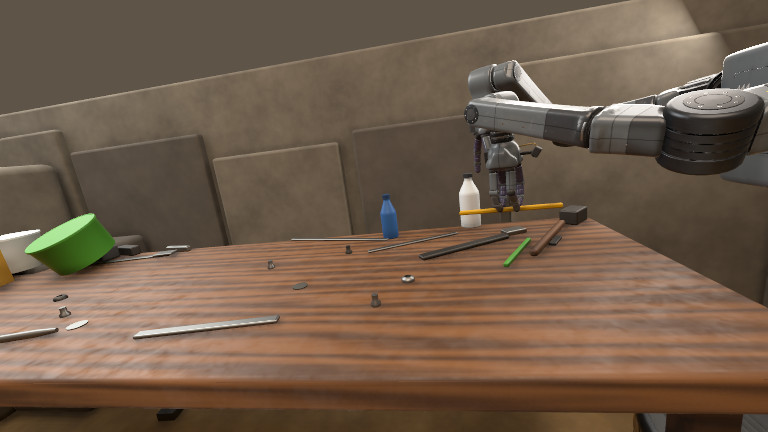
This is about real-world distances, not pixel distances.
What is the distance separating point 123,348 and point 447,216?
1.415 meters

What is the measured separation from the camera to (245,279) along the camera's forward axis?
1.062 metres

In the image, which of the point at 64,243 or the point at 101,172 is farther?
the point at 101,172

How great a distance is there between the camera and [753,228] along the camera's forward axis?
5.083 ft

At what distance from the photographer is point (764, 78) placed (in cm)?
67.1

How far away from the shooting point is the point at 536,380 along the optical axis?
49.4 centimetres

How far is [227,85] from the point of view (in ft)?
5.895

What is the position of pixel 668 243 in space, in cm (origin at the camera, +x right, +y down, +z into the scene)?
(143.7, 13.9, 161.9)

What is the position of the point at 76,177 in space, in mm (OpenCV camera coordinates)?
(-1984, -248, 2068)

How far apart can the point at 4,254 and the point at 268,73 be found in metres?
1.456

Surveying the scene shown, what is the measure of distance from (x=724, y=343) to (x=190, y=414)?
197.3 cm

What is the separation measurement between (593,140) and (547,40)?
49.53 inches

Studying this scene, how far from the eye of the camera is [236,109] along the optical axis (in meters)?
1.822

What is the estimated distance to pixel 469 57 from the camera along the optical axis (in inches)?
62.73

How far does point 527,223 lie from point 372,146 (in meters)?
0.868

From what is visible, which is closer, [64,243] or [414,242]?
[414,242]

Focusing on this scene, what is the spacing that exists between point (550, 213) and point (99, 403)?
180.4cm

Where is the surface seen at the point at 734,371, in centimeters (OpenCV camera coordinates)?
(49.9, 22.2, 45.7)

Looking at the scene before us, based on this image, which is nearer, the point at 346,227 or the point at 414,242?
the point at 414,242

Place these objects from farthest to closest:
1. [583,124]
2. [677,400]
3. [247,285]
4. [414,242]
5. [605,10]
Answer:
[605,10], [414,242], [247,285], [583,124], [677,400]

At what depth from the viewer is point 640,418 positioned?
38.35 inches

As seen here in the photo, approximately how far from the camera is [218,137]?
1.876 meters

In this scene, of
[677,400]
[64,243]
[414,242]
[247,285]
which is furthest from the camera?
[64,243]
